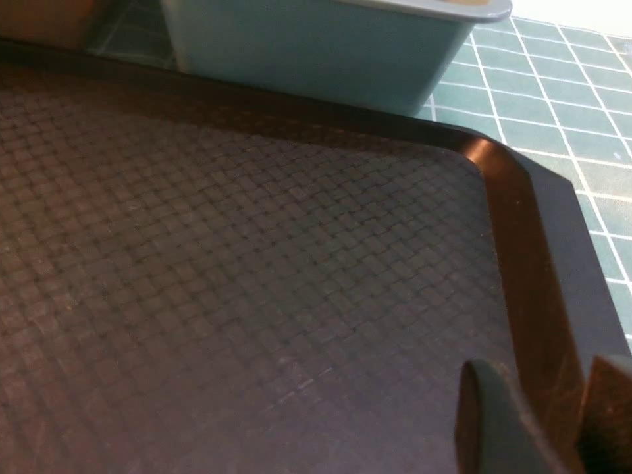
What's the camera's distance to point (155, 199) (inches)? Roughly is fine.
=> 13 inches
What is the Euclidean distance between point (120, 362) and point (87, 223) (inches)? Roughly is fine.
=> 3 inches
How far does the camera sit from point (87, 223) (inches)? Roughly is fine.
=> 12 inches
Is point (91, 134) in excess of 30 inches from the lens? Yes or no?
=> No
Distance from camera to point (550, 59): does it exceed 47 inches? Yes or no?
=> No
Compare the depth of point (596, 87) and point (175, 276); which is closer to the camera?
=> Point (175, 276)
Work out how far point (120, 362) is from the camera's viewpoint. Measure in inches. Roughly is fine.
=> 10 inches
